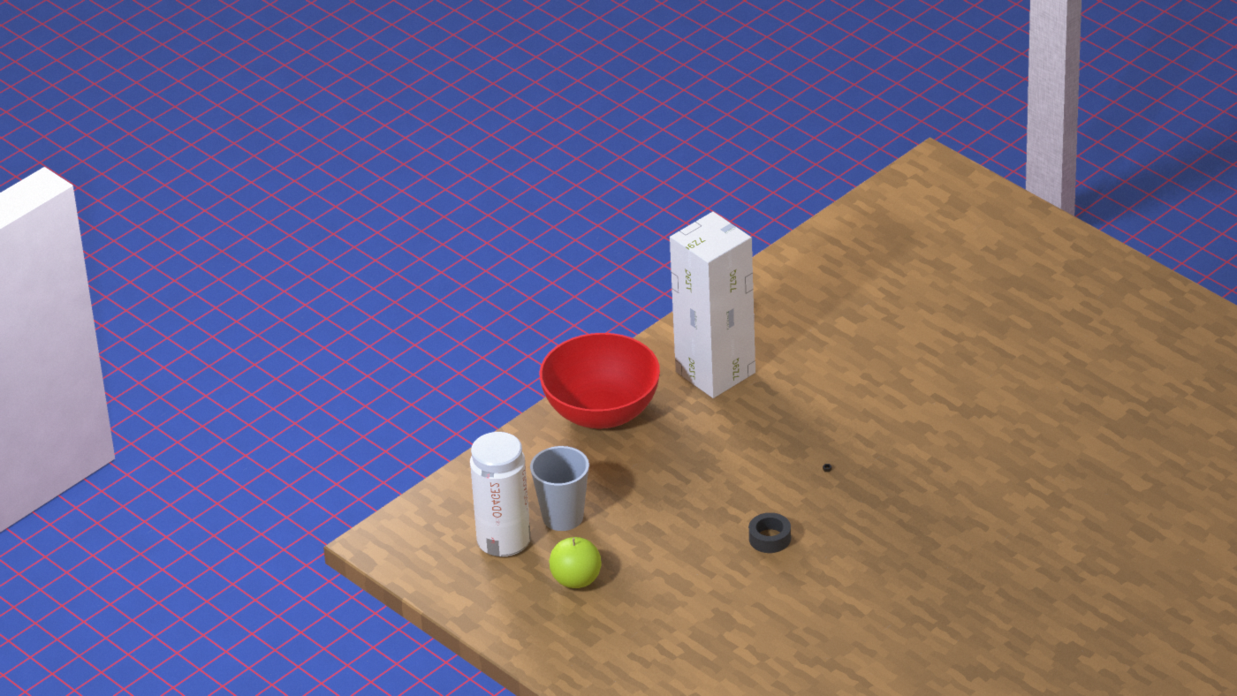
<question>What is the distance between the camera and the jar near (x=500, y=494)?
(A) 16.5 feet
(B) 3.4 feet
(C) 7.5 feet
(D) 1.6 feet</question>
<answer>(A) 16.5 feet</answer>
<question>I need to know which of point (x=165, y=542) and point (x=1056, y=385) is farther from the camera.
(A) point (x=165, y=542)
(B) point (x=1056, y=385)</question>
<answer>(A) point (x=165, y=542)</answer>
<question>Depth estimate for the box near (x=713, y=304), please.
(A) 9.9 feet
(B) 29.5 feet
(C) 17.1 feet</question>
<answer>(C) 17.1 feet</answer>
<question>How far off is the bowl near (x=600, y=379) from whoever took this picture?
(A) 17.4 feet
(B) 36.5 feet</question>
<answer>(A) 17.4 feet</answer>
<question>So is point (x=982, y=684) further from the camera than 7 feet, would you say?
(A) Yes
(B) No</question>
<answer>(A) Yes</answer>
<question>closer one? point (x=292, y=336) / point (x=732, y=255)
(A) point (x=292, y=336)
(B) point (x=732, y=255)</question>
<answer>(B) point (x=732, y=255)</answer>
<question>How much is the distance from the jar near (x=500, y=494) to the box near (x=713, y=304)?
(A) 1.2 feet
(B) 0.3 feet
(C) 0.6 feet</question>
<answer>(A) 1.2 feet</answer>
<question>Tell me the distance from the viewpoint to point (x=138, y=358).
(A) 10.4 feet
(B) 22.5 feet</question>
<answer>(B) 22.5 feet</answer>
